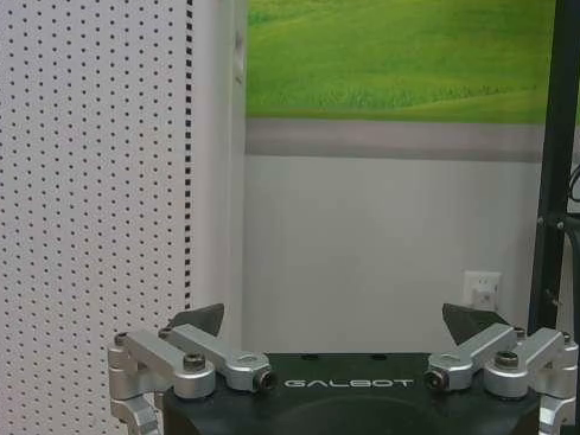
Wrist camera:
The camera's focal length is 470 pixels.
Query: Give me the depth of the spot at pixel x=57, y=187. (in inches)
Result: Roughly 22.2 inches from the viewpoint.
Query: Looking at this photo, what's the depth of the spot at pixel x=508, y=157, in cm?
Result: Approximately 102.8 centimetres.
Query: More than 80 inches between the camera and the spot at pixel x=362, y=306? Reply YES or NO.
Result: NO
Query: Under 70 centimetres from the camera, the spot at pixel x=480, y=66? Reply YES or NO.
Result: NO
